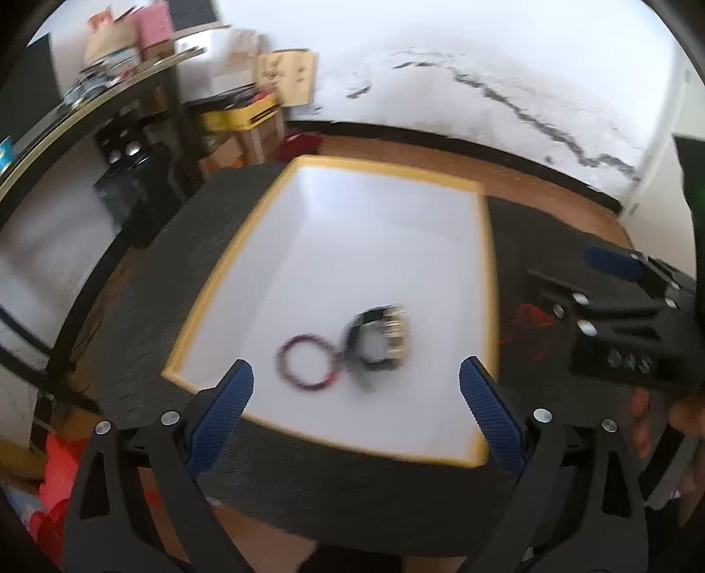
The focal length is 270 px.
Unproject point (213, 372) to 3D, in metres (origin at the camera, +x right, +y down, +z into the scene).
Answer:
(-0.139, 0.087, 0.235)

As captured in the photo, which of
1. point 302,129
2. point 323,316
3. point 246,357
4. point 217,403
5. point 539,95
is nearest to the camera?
point 217,403

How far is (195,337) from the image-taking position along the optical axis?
7.88 inches

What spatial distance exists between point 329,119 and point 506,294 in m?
1.536

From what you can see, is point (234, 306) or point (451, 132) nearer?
point (234, 306)

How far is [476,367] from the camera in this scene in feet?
0.312

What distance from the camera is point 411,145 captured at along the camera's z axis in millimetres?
1441

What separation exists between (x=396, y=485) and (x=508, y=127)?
1.681 m

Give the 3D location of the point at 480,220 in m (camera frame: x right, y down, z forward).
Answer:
(0.136, -0.069, 0.259)

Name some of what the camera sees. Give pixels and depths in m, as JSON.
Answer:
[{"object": "yellow-rimmed box", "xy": [484, 247], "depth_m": 0.237}]

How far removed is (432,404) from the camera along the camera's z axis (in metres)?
0.253

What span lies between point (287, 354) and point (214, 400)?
213mm

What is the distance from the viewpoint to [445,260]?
1.172 feet

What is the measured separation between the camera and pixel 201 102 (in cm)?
81.1

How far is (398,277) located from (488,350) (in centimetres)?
17.5

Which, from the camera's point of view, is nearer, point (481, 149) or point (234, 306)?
point (234, 306)

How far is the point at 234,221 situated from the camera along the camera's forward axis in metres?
0.413

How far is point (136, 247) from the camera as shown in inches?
38.32
